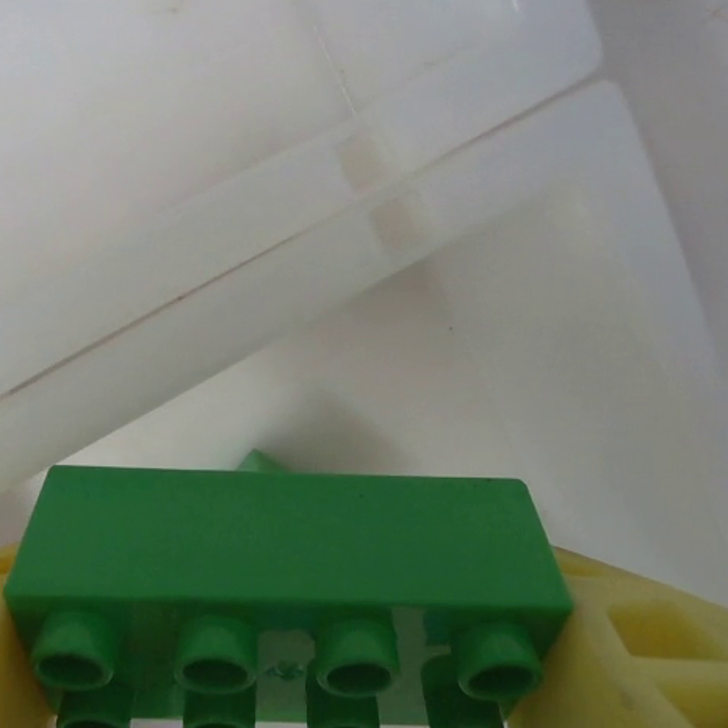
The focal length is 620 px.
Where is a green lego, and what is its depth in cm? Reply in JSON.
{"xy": [207, 598], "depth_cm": 6.7}
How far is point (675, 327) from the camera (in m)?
0.175
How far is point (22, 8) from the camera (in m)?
0.140
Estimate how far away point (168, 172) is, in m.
0.150
